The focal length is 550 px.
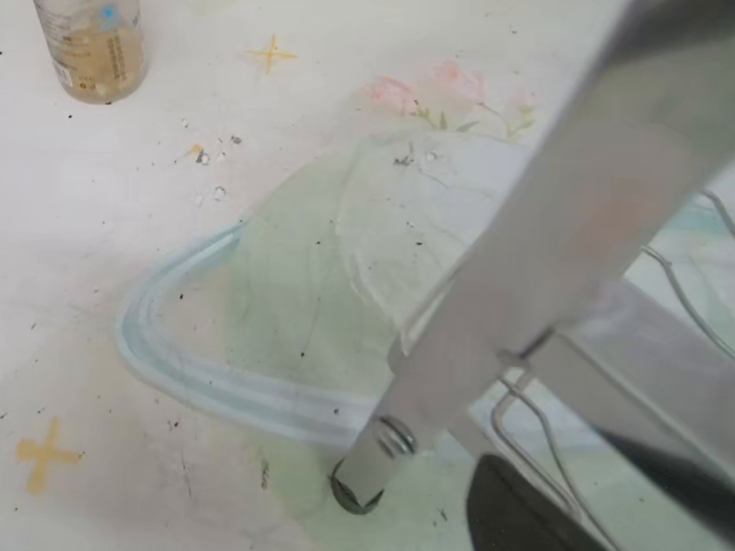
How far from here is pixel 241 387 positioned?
20.8cm

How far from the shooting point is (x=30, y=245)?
21.4 cm

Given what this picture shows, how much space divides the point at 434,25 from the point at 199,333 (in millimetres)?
212

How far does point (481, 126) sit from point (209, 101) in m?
0.134

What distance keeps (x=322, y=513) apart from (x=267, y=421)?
0.103ft

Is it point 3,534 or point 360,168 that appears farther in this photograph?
point 360,168

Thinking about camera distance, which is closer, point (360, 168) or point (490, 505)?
point (490, 505)

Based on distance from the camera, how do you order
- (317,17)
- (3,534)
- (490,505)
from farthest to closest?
(317,17) > (3,534) > (490,505)

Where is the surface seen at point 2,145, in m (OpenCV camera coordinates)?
(-0.181, -0.058, 0.235)

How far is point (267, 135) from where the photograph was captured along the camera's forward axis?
264 millimetres

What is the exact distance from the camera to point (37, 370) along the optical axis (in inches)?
7.61

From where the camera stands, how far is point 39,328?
7.88 inches

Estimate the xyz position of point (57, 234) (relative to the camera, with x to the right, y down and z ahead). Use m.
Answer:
(-0.135, -0.015, 0.219)

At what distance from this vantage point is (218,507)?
190mm

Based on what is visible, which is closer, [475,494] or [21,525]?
[475,494]

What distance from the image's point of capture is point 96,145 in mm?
243

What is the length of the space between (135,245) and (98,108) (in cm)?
8.5

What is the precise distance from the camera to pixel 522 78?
310 mm

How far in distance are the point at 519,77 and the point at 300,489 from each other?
0.727 feet

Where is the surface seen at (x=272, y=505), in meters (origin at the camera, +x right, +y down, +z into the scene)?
(-0.033, 0.070, 0.194)

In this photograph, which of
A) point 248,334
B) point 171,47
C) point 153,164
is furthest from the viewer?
point 171,47

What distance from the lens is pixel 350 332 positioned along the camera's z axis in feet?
0.743
